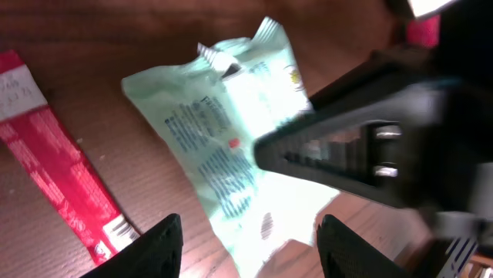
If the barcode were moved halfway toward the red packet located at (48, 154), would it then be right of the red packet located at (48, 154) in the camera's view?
Yes
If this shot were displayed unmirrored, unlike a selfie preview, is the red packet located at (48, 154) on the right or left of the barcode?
Left
